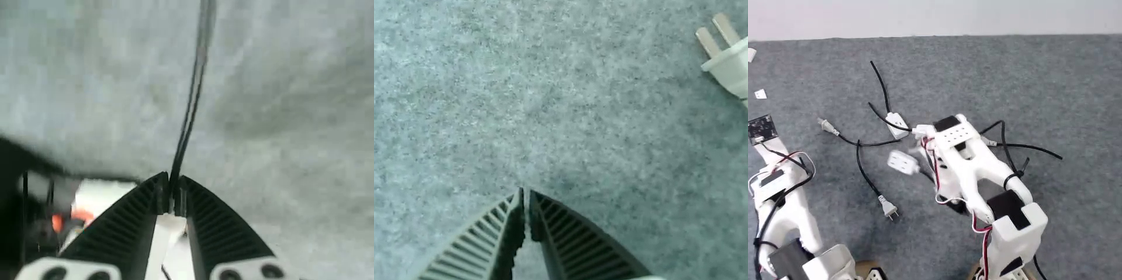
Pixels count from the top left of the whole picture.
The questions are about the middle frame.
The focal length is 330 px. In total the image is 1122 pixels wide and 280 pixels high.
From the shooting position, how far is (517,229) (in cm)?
11.0

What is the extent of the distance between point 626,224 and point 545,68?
77mm

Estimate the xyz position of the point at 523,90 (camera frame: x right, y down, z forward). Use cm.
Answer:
(-1.7, -2.2, 14.7)

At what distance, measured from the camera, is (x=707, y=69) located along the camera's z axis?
0.147m

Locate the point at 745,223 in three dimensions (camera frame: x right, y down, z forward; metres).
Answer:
(0.075, 0.034, 0.139)

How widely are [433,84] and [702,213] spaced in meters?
0.129

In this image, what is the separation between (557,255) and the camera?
0.091m

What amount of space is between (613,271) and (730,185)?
0.271 ft

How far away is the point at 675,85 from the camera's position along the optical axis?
0.148m

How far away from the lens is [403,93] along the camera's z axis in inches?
5.79

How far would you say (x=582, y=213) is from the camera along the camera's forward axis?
13.9 centimetres

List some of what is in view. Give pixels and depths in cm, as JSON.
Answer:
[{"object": "two-prong plug", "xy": [735, 64], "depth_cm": 13.5}]

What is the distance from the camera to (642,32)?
0.153 metres

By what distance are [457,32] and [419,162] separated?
0.204 ft

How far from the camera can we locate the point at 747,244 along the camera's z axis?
137mm
